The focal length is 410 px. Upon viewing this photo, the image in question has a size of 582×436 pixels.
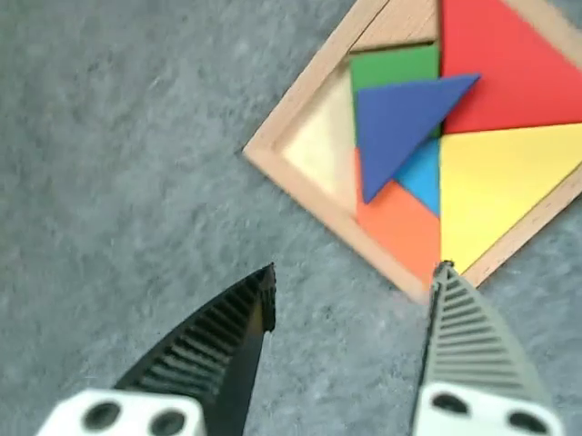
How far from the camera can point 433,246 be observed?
182 mm

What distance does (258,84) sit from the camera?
0.190m

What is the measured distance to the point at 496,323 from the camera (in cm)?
9.2

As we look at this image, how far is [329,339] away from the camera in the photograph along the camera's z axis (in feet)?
0.694

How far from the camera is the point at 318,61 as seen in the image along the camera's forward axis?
176 mm

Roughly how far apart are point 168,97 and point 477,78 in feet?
0.451

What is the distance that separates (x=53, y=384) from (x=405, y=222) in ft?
0.757

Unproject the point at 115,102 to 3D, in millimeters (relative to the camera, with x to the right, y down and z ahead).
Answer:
(-87, -58, 205)

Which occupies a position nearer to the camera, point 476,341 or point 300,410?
point 476,341

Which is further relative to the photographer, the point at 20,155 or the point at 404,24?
the point at 20,155

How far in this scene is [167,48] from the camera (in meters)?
0.195

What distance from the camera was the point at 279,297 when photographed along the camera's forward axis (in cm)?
21.1

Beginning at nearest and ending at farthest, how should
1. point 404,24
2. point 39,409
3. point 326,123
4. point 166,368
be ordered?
point 166,368, point 404,24, point 326,123, point 39,409

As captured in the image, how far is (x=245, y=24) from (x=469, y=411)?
174 millimetres

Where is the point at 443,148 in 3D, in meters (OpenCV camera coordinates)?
(0.064, -0.029, 0.172)

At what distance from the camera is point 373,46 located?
0.558ft

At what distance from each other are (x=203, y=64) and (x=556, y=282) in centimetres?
18.9

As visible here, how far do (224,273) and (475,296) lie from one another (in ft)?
0.453

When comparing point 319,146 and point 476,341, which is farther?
point 319,146

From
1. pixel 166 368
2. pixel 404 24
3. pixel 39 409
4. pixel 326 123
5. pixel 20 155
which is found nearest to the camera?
pixel 166 368

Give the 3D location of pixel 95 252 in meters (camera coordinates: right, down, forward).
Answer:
(-0.106, 0.018, 0.225)

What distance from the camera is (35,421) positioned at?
0.262 meters

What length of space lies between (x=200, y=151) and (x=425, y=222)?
0.111m
